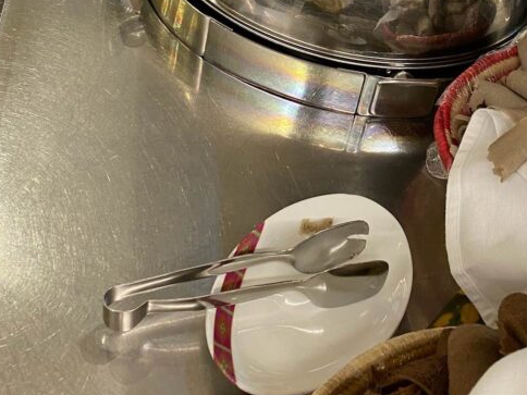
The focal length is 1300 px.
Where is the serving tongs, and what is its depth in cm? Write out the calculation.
Position in the image: (302, 259)
Edge pixels: (103, 311), (384, 264)
Apparent size = sqrt((384 - 103)^2 + (311 - 264)^2) = 285 px
True size ≈ 25.1 cm
Depth = focal length * true size / apparent size = 1300 * 25.1 / 285 = 114.5 cm
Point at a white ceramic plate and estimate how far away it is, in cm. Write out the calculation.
Position in the image: (294, 320)
Edge pixels: (234, 382), (394, 220)
Apparent size = sqrt((394 - 234)^2 + (382 - 220)^2) = 228 px
True size ≈ 19.6 cm
Depth = focal length * true size / apparent size = 1300 * 19.6 / 228 = 111.8 cm
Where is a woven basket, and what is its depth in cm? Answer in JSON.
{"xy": [369, 370], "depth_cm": 99.2}
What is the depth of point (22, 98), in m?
1.296
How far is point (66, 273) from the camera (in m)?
1.134
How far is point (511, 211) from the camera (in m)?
1.091
